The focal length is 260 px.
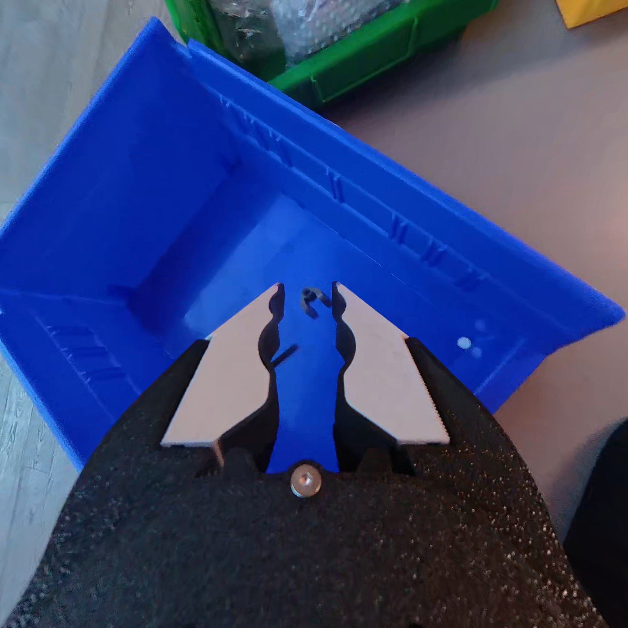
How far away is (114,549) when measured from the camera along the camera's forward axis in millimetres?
43

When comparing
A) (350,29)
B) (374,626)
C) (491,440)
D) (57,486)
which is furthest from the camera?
(57,486)

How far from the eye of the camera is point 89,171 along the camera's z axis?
0.592ft

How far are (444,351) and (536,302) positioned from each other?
85 mm

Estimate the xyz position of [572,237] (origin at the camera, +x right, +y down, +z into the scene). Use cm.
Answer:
(18.3, -5.4, 18.6)

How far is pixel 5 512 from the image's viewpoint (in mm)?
1081

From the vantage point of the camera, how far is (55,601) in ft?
0.130

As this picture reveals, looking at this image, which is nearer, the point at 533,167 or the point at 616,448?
the point at 616,448

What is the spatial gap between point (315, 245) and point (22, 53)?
241.5 cm

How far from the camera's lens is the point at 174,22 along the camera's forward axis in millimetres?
156

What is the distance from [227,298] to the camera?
0.241 m

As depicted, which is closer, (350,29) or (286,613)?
(286,613)

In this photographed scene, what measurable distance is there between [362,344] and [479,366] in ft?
0.374

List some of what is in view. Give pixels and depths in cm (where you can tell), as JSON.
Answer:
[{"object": "blue bin", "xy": [142, 190], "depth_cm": 21.2}, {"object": "thin black pin", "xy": [285, 353]}, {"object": "pale round stud", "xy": [463, 343], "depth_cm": 18.9}, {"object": "green bin", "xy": [357, 68], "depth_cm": 19.4}]

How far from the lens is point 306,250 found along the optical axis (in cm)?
22.8

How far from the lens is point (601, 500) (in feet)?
0.519

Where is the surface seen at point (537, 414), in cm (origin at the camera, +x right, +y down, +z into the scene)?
(15.3, 6.9, 18.0)

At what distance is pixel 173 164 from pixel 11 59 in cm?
235.6
